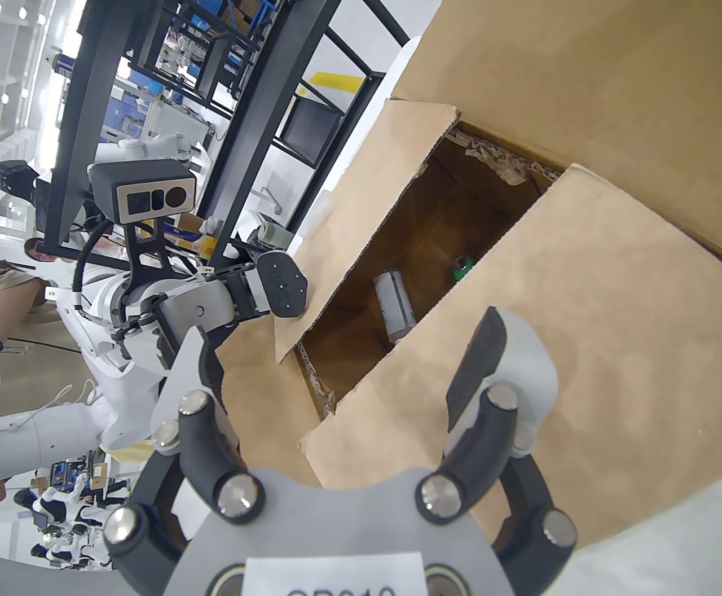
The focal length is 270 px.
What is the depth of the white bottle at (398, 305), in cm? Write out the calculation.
Real size: about 3.8 cm
Endpoints: (380, 310), (409, 302)
Apparent size = sqrt((409 - 380)^2 + (310 - 302)^2) = 30 px
Distance from the camera = focal length * real size / apparent size = 270 * 3.8 / 30 = 34.2 cm
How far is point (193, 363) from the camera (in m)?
0.093
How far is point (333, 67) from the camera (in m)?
1.923
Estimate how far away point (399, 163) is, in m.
0.205
